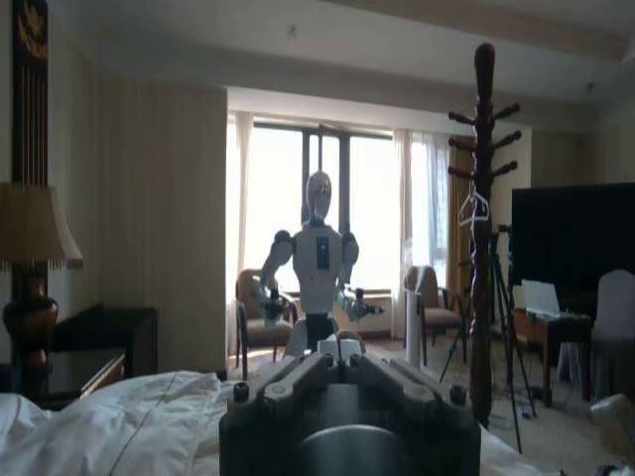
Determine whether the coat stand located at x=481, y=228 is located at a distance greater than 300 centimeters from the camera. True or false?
False.

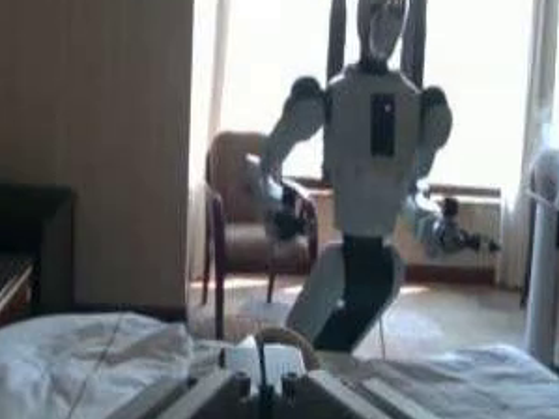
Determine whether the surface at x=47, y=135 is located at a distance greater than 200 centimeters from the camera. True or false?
True.

